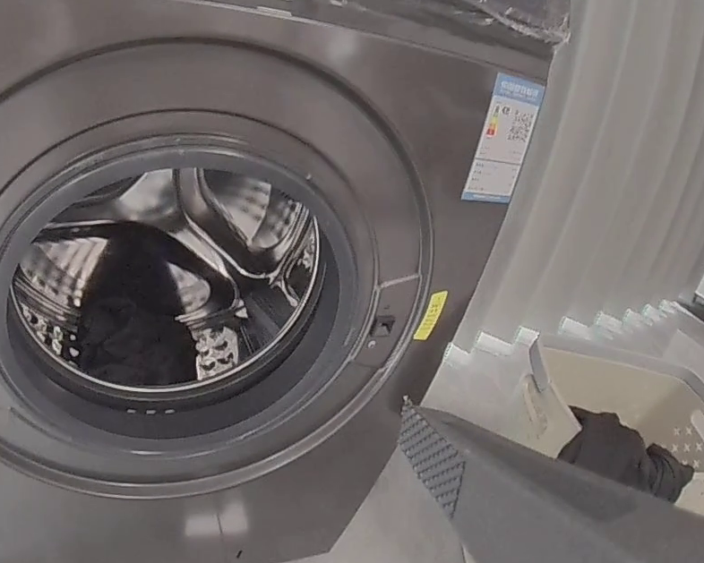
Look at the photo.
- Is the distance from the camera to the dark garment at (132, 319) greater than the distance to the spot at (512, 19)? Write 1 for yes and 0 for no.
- 1
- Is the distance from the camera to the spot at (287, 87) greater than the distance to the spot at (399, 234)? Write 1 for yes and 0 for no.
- 0
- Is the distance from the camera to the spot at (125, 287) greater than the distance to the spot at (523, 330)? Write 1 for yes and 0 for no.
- 0
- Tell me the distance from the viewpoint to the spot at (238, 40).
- 25.7 cm
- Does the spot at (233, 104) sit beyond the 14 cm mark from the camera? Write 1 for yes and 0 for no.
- 1
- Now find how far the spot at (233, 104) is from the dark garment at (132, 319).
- 41.1 cm
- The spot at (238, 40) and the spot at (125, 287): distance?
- 49.5 cm
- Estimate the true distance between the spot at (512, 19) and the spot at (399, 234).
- 19.5 cm
